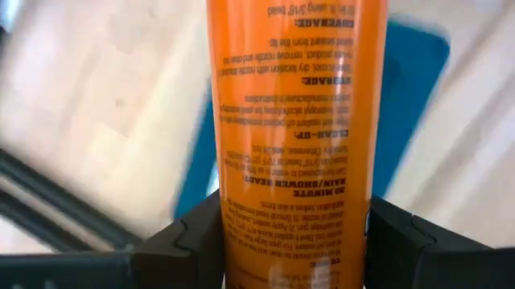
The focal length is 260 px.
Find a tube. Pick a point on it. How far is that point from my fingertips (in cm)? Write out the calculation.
Where the fingertips would meet: pixel (283, 192), depth ≈ 11.0 cm
Tube: pixel (298, 48), depth ≈ 5.8 cm
Forward = object depth - fingertip depth = 5.8 - 11.0 = -5.2 cm
Right of the fingertips ≈ -0.2 cm
Down from the fingertips ≈ -4.1 cm
Distance = √(forward² + right² + down²) = √((-5.2)² + (-0.2)² + (-4.1)²) = 6.6 cm
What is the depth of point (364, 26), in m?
0.06
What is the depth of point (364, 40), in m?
0.06
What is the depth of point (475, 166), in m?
0.28
